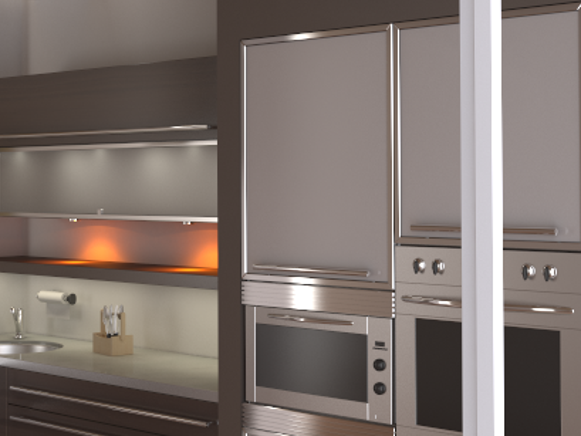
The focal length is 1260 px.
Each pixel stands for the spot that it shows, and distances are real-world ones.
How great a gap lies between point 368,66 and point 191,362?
1.63 metres

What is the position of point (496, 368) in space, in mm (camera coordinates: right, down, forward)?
(235, 172, 1477)

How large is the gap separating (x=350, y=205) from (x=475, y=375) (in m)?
2.25

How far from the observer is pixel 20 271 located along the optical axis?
5275 mm

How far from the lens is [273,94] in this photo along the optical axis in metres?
3.92

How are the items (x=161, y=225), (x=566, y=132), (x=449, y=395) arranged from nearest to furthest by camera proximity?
(x=566, y=132) < (x=449, y=395) < (x=161, y=225)

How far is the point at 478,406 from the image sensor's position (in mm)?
1490

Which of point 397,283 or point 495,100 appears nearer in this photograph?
point 495,100

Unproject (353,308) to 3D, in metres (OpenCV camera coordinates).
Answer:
(0.18, 0.27, 3.74)

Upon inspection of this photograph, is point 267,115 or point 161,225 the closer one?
point 267,115

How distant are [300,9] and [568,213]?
1077 millimetres

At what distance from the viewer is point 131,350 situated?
5041 mm

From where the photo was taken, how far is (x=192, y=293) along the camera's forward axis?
5023 millimetres

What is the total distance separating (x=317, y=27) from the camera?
3790 millimetres

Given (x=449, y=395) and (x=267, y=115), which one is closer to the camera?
(x=449, y=395)

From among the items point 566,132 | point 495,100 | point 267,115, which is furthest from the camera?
point 267,115

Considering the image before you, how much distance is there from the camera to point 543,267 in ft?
10.8

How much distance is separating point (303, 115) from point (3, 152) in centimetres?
195

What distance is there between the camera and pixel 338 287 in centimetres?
378

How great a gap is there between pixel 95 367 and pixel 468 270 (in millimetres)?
3362

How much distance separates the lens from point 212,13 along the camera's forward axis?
4917 millimetres

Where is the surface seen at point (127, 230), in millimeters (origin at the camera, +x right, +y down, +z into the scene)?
(-687, 54, 5271)

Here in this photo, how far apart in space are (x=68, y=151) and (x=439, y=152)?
2.00 m
